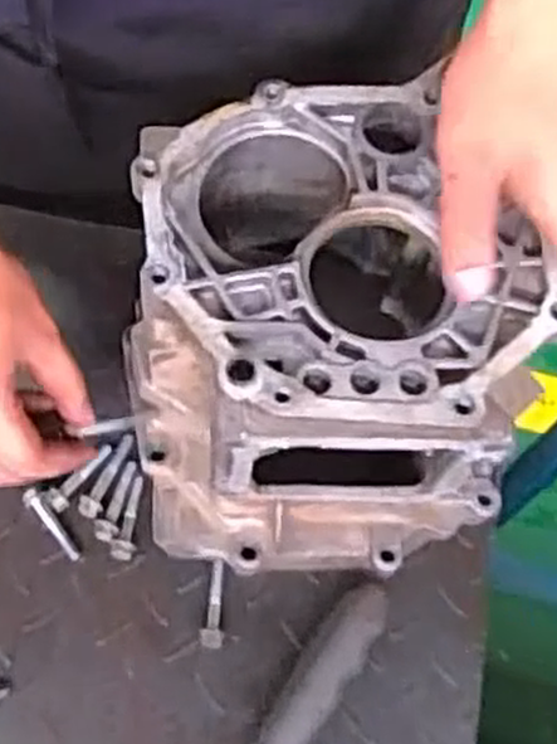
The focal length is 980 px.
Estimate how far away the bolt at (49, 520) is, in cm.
55.9
